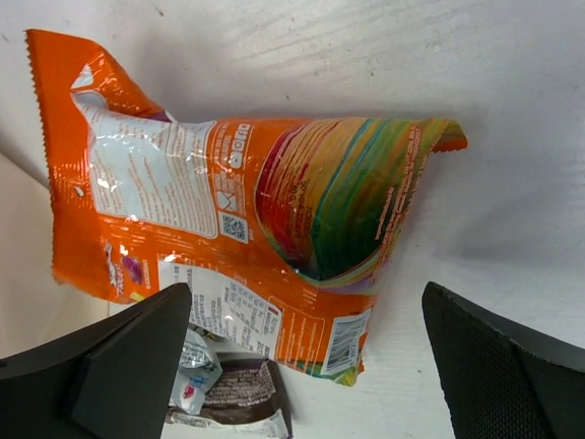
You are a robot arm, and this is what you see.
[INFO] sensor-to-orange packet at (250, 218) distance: 0.141m
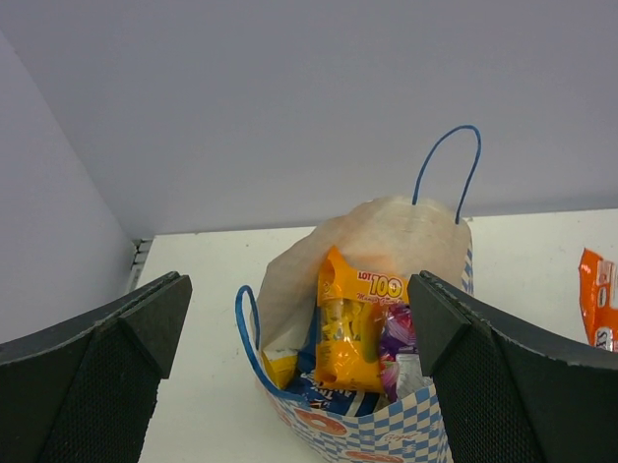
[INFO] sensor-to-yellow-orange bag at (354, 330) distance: 0.459m
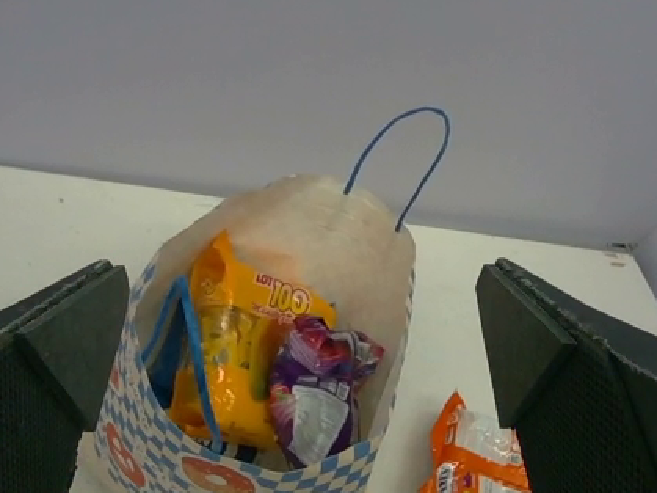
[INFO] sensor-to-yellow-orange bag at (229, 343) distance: 0.514m
